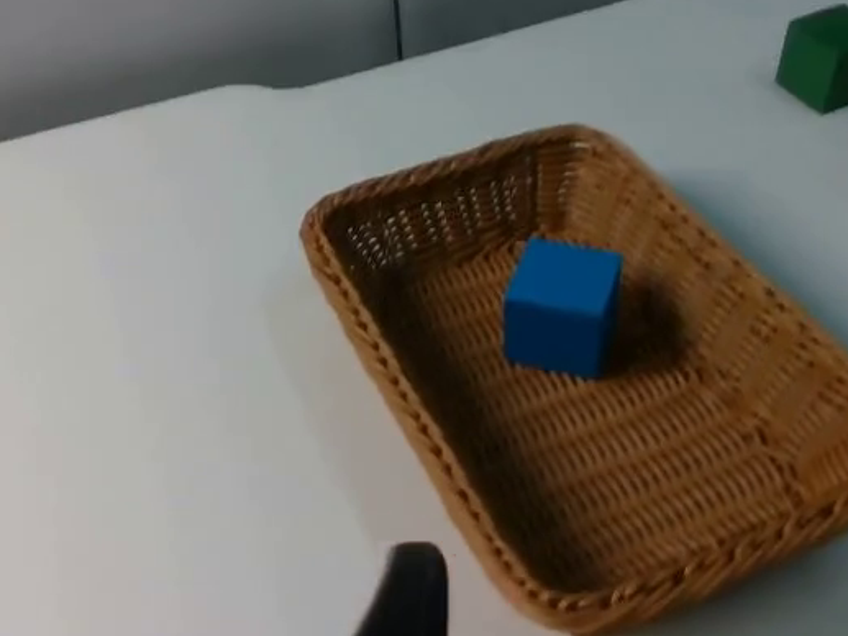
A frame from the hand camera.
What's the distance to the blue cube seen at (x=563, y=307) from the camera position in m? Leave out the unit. 0.504
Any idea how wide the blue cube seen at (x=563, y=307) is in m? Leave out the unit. 0.055
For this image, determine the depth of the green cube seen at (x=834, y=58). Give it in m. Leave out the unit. 0.682
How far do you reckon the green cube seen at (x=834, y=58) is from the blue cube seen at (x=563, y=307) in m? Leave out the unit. 0.322
